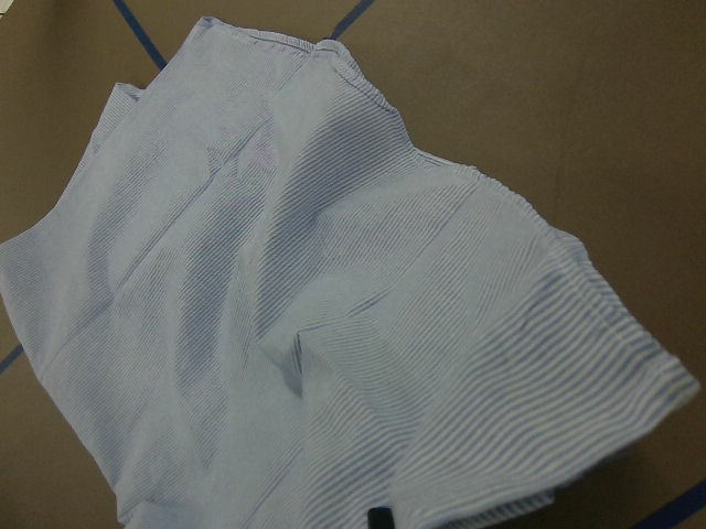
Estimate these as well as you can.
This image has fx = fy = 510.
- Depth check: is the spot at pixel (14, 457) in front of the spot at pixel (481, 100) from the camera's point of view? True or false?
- False
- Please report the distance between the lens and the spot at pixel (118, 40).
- Around 530mm
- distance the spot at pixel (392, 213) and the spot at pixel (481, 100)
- Around 112mm
